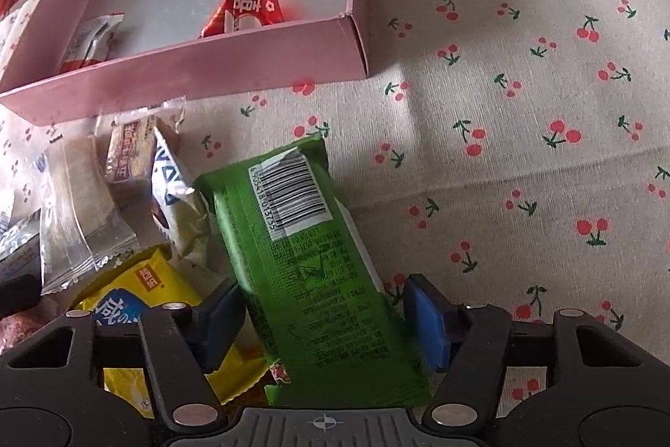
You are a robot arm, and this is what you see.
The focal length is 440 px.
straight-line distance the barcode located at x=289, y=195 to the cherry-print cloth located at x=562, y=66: 143 millimetres.
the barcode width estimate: 20 millimetres.
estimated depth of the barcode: 147 millimetres.
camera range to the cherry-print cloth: 185 millimetres.
